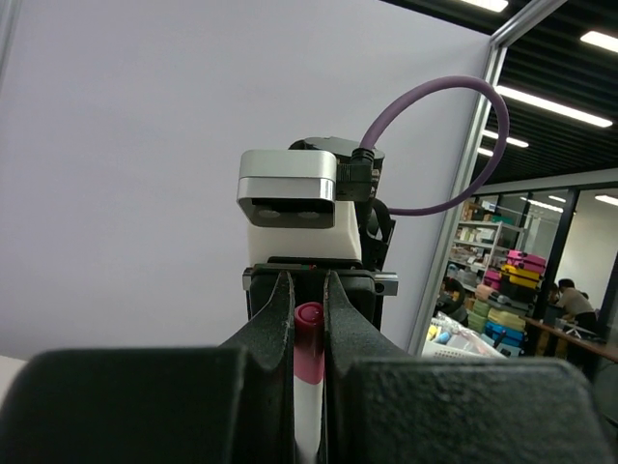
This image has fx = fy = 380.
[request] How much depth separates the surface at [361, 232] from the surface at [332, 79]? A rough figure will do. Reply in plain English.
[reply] Around 0.56 meters deeper.
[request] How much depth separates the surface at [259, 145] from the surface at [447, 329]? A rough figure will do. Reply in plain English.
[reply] Around 0.33 meters deeper.
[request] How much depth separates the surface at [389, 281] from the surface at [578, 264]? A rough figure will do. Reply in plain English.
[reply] Around 4.11 meters deeper.
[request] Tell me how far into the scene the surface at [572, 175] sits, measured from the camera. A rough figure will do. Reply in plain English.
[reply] Roughly 4.70 meters.
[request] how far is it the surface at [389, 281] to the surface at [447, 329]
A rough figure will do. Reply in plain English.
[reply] Close to 1.05 meters.
